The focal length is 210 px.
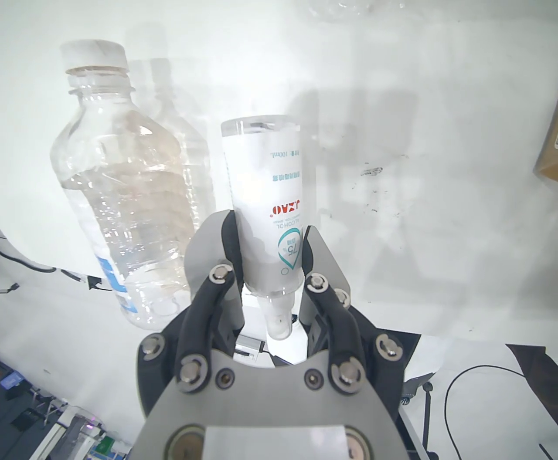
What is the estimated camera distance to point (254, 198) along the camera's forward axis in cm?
10.2

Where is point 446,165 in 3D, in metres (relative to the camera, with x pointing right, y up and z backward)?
(0.106, 0.040, -0.121)

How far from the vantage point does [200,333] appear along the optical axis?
6.8 cm

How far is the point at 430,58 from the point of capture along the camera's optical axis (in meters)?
0.10

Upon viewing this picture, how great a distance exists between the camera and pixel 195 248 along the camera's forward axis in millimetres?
102

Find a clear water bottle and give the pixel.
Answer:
(127, 195)

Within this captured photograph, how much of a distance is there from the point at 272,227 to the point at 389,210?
89 mm

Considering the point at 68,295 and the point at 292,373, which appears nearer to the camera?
the point at 292,373

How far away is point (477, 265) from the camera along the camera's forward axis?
5.87 inches

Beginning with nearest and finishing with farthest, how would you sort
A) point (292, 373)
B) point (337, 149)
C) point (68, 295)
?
point (292, 373) → point (337, 149) → point (68, 295)

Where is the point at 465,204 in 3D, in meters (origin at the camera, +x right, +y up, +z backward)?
(0.127, 0.018, -0.130)

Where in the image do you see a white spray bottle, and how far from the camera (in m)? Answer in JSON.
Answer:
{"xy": [266, 195], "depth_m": 0.100}

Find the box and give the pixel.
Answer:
[548,161]

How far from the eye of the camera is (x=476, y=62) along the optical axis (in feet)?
0.31

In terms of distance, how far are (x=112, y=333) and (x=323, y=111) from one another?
2.04m

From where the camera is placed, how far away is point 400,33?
95mm

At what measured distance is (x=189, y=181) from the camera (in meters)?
0.16

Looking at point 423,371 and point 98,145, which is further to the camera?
point 423,371

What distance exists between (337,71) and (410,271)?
15.0cm
